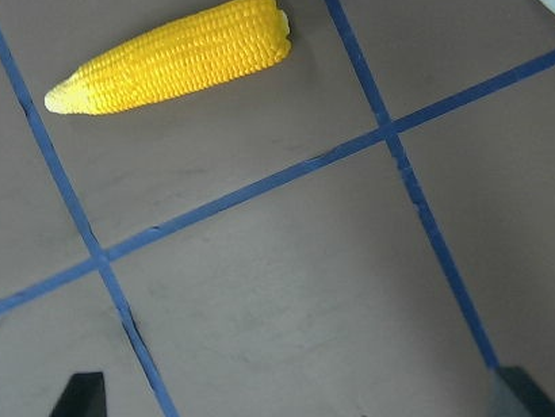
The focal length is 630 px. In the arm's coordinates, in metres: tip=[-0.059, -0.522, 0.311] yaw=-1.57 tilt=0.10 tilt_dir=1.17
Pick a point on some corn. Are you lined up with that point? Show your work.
Corn: at (232, 41)
Going straight down, the gripper lands at: (298, 209)
Error right in the image: about -0.044 m
Error up in the image: about 0.119 m
Image right, in the arm's axes = (cos(yaw), sin(yaw)) = (cos(-1.57), sin(-1.57)) = (0.001, -1.000)
Image up, in the arm's axes = (-sin(yaw), cos(yaw)) = (1.000, 0.001)
Move = error right * image right + error up * image up = -0.044 * (0.001, -1.000) + 0.119 * (1.000, 0.001) = (0.119, 0.044) m
New position = tip + move = (-0.059, -0.522) + (0.119, 0.044) = (0.060, -0.478) m
Distance to move = sqrt(0.119^2 + 0.044^2) = 0.127 m
Lined up (within 0.02 m)? 0.127 >= 0.02, so no
